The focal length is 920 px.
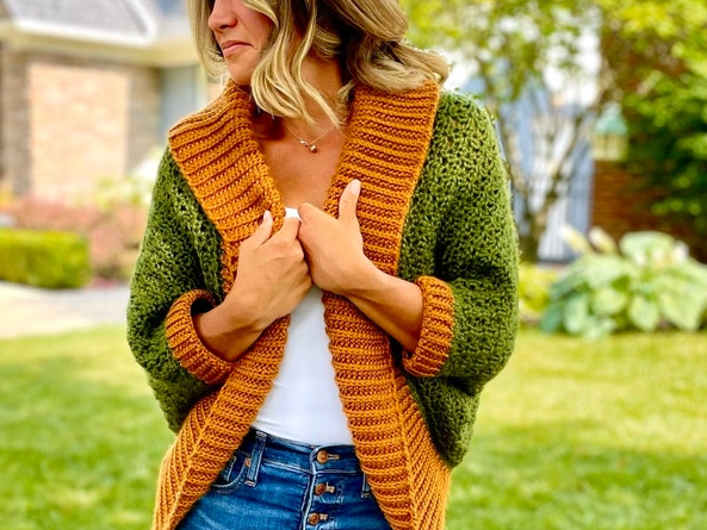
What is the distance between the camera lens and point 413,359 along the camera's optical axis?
143 cm

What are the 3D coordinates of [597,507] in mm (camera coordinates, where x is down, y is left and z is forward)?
(1003, -1008, 3826)

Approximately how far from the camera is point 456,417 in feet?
5.07

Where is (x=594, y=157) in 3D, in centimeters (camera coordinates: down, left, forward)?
(-143, -321, 1228)

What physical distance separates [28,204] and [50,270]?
1554 millimetres

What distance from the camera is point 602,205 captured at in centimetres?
1212

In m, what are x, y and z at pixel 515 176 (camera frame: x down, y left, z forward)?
(-1.01, -1.86, 10.56)

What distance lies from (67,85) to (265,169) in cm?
1242

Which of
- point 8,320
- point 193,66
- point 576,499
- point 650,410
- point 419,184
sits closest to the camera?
point 419,184

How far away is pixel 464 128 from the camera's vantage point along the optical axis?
1.50 meters

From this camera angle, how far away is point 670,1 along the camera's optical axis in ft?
28.8

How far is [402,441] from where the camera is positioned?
145cm

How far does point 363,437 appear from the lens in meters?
1.44

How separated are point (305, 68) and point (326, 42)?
0.06 metres

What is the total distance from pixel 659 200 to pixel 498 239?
9.99 metres

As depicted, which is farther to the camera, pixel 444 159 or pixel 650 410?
pixel 650 410

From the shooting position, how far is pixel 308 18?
4.79 feet

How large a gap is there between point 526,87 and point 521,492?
25.1 ft

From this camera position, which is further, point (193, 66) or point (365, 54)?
point (193, 66)

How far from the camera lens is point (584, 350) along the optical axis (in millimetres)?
6885

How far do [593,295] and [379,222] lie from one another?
20.7ft

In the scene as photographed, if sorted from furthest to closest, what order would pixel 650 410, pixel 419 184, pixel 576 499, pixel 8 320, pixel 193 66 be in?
pixel 193 66 → pixel 8 320 → pixel 650 410 → pixel 576 499 → pixel 419 184
